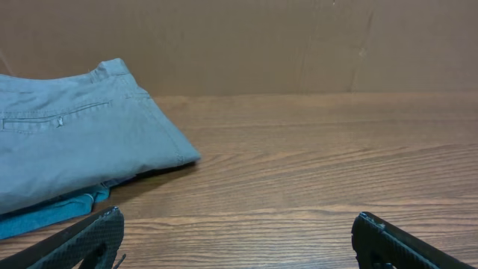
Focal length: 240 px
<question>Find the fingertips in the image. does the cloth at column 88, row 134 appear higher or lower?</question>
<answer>Higher.</answer>
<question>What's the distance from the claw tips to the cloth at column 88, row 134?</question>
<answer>About 291 mm.</answer>
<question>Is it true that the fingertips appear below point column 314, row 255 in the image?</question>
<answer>No.</answer>
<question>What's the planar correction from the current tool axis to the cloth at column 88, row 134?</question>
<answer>Left by 195 mm and down by 63 mm.</answer>
